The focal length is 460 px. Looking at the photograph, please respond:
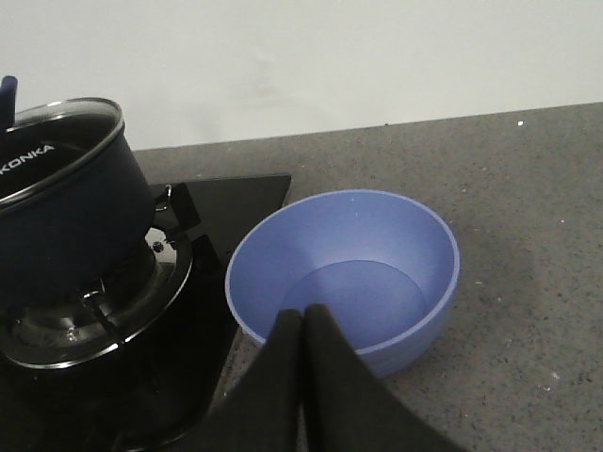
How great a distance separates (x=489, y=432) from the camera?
26.2 centimetres

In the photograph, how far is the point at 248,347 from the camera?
345 mm

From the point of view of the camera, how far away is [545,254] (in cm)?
35.4

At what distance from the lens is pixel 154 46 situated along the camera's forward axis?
0.57m

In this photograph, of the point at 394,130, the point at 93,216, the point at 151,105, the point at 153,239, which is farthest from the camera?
the point at 151,105

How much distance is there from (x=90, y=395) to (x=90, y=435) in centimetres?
3.4

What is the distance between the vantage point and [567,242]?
0.36 meters

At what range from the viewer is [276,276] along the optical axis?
349 mm

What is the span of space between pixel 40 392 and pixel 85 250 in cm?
11.7

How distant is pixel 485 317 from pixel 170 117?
0.48 meters

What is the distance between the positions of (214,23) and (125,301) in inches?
13.21

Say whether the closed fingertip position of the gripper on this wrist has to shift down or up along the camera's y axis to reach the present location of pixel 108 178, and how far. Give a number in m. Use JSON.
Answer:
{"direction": "up", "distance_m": 0.059}

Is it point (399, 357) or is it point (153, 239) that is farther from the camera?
point (153, 239)

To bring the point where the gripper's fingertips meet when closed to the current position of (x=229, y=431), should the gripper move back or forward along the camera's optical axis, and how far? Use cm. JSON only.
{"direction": "back", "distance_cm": 5.2}

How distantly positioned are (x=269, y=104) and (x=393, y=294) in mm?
341

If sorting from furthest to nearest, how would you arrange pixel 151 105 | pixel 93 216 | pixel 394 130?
pixel 151 105
pixel 394 130
pixel 93 216

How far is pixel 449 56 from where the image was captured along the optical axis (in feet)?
1.71

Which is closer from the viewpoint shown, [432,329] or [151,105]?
[432,329]

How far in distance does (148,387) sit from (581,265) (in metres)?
0.33

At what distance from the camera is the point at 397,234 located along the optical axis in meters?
0.35

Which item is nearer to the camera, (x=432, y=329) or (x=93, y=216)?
(x=432, y=329)

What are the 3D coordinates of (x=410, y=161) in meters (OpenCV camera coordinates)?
(0.113, -0.059, 0.496)

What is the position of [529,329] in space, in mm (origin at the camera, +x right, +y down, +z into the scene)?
(148, 75, 307)

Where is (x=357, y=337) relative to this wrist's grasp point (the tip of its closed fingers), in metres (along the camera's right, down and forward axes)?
(0.036, 0.052, 0.203)

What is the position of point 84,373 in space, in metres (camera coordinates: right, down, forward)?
(-0.167, 0.119, 0.352)

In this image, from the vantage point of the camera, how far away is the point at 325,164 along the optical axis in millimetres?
529

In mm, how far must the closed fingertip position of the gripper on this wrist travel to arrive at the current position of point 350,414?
49
